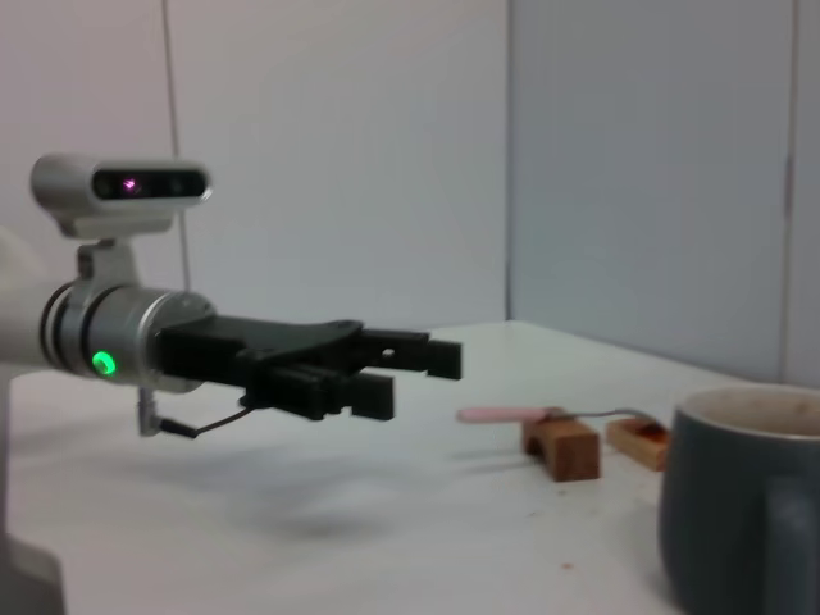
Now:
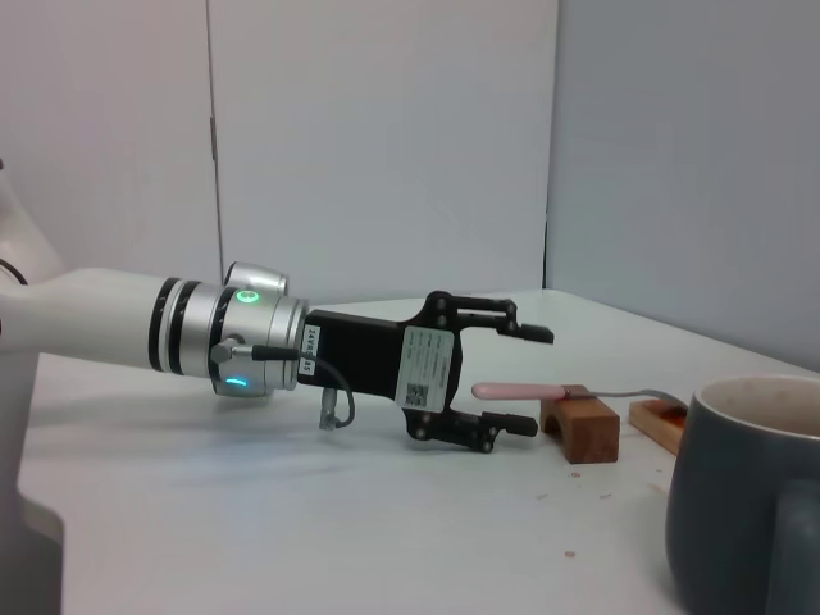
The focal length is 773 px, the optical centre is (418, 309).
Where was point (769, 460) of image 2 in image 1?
[756, 461]
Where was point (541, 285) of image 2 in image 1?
[504, 317]
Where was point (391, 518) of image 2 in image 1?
[388, 541]
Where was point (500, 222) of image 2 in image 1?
[463, 255]
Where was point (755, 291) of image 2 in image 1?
[712, 313]
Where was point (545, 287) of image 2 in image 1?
[508, 319]
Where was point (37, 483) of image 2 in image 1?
[26, 525]
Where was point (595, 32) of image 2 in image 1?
[548, 72]
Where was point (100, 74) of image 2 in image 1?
[66, 119]
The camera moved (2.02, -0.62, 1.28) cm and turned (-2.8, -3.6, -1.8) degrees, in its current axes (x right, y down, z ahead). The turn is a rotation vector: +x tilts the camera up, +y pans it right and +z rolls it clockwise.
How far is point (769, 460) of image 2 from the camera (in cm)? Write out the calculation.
In image 1: (756, 461)
Lens distortion: small
Without the rotation = (756, 461) rotated by (2.8, 3.6, 1.8) degrees = (808, 438)
Disparity in x = 808 - 769 = 39 px
Pixels from centre = 808 - 418 = 390 px
Depth = (focal length * move right - pixels from centre * move ahead) / disparity = (773 * 2.02 - 390 * 1.28) / 39 = (1561.46 - 499.2) / 39 = 1062.26 / 39 = 27.2 cm
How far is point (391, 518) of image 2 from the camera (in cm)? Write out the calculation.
In image 1: (388, 541)
Lens distortion: small
Without the rotation = (388, 541) rotated by (2.8, 3.6, 1.8) degrees = (430, 500)
Disparity in x = 430 - 391 = 39 px
Pixels from centre = 430 - 418 = 12 px
Depth = (focal length * move right - pixels from centre * move ahead) / disparity = (773 * 2.02 - 12 * 1.28) / 39 = (1561.46 - 15.36) / 39 = 1546.1 / 39 = 39.6 cm
